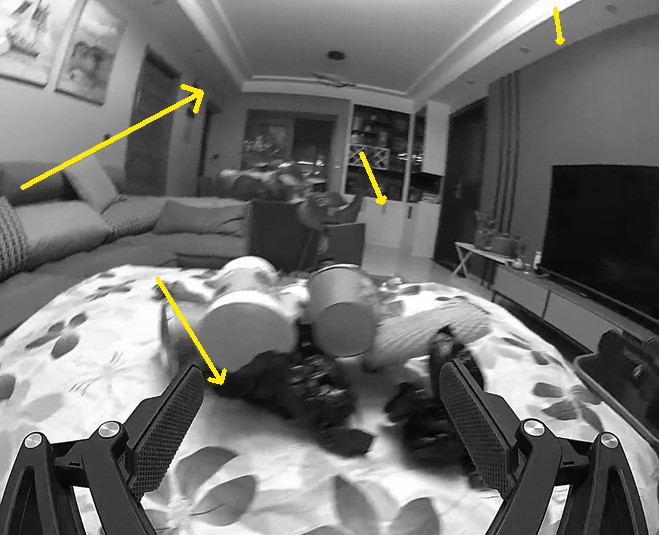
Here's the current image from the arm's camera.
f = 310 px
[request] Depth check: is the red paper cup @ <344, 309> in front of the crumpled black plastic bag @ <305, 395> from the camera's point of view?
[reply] nope
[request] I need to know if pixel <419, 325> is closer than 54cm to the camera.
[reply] yep
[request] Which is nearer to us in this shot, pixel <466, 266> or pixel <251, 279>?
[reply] pixel <251, 279>
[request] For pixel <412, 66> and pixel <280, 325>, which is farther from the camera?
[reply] pixel <412, 66>
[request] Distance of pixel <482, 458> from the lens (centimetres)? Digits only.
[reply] 6.6
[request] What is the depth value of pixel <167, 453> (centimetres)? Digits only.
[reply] 6.9
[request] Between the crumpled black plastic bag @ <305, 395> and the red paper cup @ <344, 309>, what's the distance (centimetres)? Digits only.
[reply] 7.4
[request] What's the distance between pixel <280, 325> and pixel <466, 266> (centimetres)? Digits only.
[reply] 350.2
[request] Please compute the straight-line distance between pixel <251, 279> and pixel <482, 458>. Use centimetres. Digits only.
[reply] 19.6
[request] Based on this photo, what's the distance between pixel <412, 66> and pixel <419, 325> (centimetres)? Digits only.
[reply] 421.2
